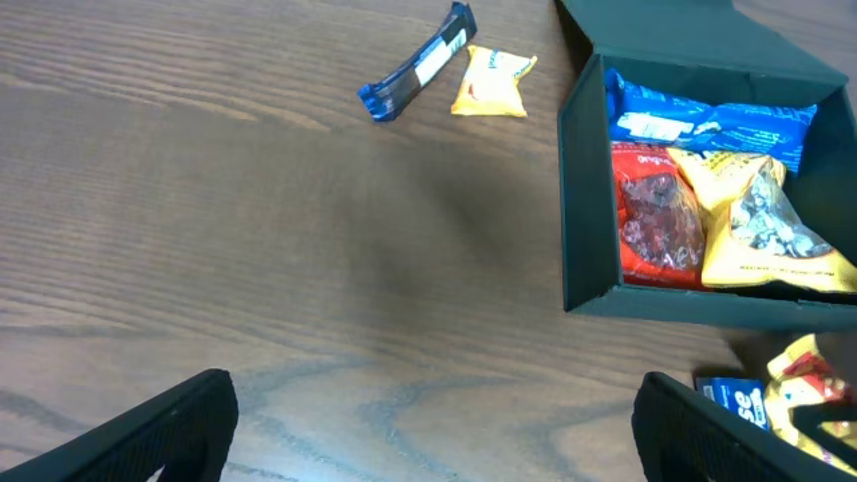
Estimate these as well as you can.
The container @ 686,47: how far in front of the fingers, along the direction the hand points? 0.297m.
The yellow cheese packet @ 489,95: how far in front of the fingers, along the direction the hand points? 0.311m.
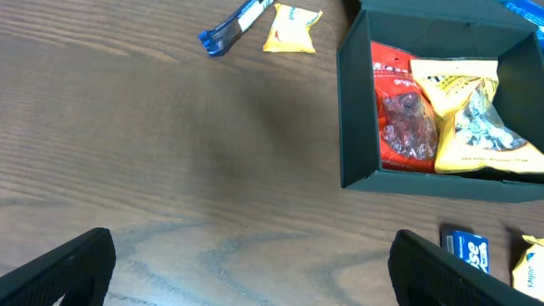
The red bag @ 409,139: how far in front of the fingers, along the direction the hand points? 0.210m.
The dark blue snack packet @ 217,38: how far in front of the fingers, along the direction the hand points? 0.298m.
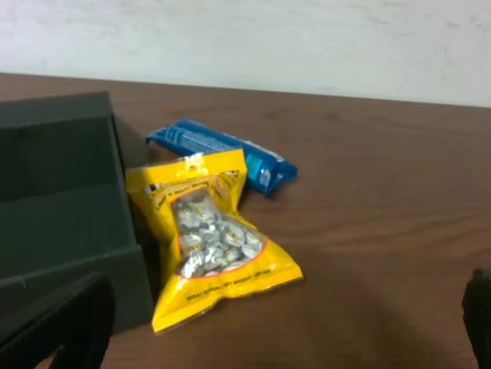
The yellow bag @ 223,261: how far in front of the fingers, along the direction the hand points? 0.143m.
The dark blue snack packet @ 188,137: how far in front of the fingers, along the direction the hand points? 0.310m.
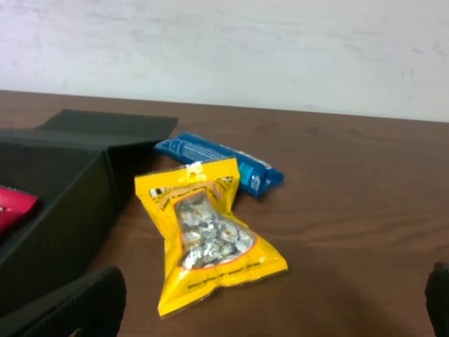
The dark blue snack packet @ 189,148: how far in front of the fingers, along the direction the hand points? 0.308m.
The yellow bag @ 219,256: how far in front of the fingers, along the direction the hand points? 0.143m.
